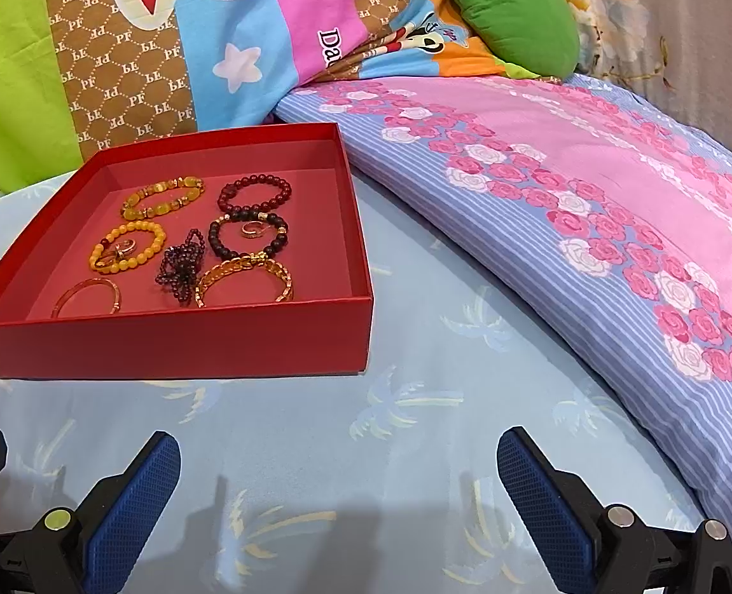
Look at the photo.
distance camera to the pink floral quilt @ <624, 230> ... 0.26 meters.
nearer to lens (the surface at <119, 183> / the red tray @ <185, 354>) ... The red tray @ <185, 354>.
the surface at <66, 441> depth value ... 0.15 meters.
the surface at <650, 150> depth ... 0.44 meters.
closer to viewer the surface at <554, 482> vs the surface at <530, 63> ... The surface at <554, 482>.
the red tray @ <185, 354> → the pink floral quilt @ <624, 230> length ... 0.31 meters.
